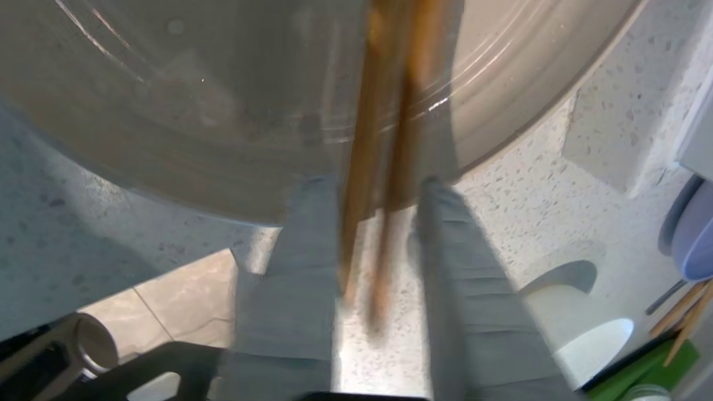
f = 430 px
Input: Would the spot at pixel 249,205 be more than 20 centimeters from the camera in this shot?
[A] Yes
[B] No
Output: [B]
Input: Would the spot at pixel 161,164 be more than 20 centimeters from the camera in this shot?
[A] No
[B] Yes
Output: [A]
Input: Would the spot at pixel 521,99 be more than 6.3 centimeters from the camera in this shot?
[A] No
[B] Yes
Output: [B]
Input: Would the spot at pixel 141,158 be more than 6 centimeters from the camera in this shot?
[A] No
[B] Yes
Output: [B]
Input: Would the spot at pixel 156,168 be more than 9 centimeters from the camera in this shot?
[A] Yes
[B] No
Output: [A]
Input: Would the spot at pixel 463,147 be more than 10 centimeters from the camera in this shot?
[A] Yes
[B] No
Output: [A]
